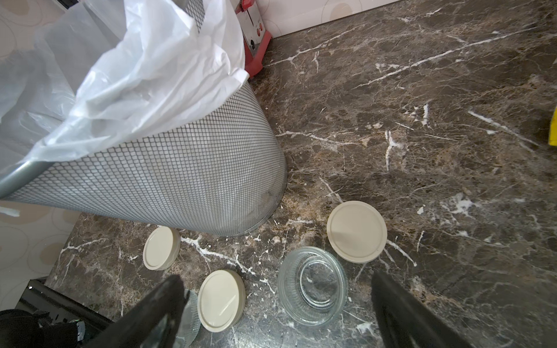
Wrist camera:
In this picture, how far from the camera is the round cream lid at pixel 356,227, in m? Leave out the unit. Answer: 0.275
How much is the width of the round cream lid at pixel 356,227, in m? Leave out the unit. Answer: 0.077
